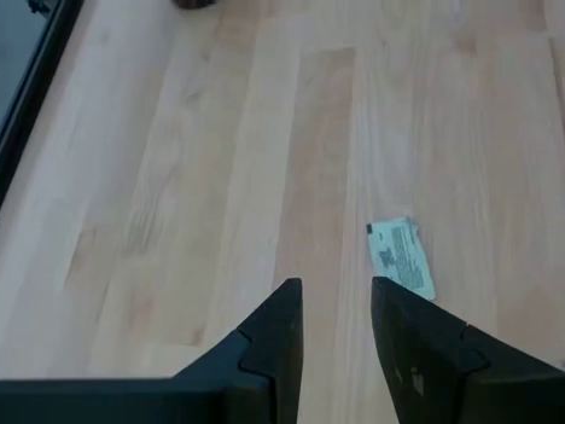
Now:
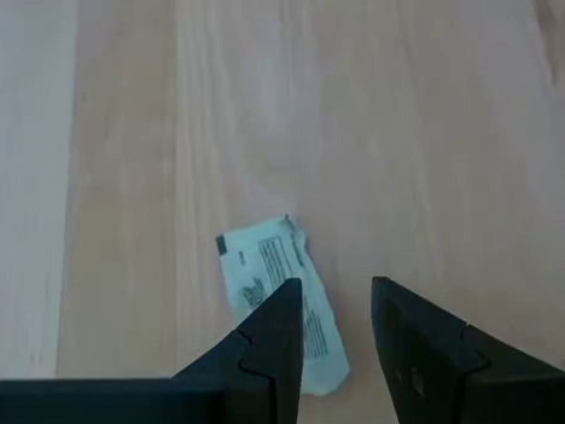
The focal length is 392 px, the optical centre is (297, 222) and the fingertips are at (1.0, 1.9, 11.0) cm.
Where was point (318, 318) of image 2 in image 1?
[420, 270]
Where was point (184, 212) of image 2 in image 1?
[349, 209]
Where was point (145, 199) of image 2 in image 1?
[328, 201]
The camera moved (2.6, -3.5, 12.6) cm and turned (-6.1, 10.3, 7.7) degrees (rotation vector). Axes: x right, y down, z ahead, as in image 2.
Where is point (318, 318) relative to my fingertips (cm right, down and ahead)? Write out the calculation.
In image 1: (420, 270)
Lens distortion: small
Without the rotation = (420, 270) rotated by (6.1, -10.3, -7.7) degrees = (348, 215)
Disparity in y = 215 − 318 = -103 px
Pixels from centre = 215 − 222 = -7 px
Depth = (focal length × move down − pixels from centre × move ahead) / disparity = (392 × (-3.5) − (-7) × 12.6) / (-103) = (-1372 − (-88.2)) / (-103) = -1283.8 / (-103) = 12.5 cm
Right of the camera = (x − centre x) × depth / focal length = (318 − 297) × 12.5 / 392 = 0.7 cm
Down from the camera = (y − centre y) × depth / focal length = (318 − 222) × 12.5 / 392 = 3.1 cm
Offset = (right, down, depth) − fingertips = (0.7, 3.1, 12.5) − (1.0, 1.9, 11.0) = (-0.3, 1.2, 1.5) cm
Would the fingertips close on that exact spot? maybe
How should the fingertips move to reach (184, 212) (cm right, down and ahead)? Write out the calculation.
In image 1: (349, 209)
Lens distortion: small
Without the rotation = (349, 209) rotated by (6.1, -10.3, -7.7) degrees = (273, 165)
Disparity in x = 273 − 184 = 89 px
Pixels from centre = 273 − 297 = -24 px
Depth = (focal length × move right − pixels from centre × move ahead) / disparity = (392 × 2.6 − (-24) × 12.6) / 89 = (1019.2 − (-302.4)) / 89 = 1321.6 / 89 = 14.8 cm
Right of the camera = (x − centre x) × depth / focal length = (184 − 297) × 14.8 / 392 = -4.3 cm
Down from the camera = (y − centre y) × depth / focal length = (212 − 222) × 14.8 / 392 = -0.4 cm
Offset = (right, down, depth) − fingertips = (-4.3, -0.4, 14.8) − (1.0, 1.9, 11.0) = (-5.3, -2.3, 3.8) cm
Would the fingertips close on that exact spot? no
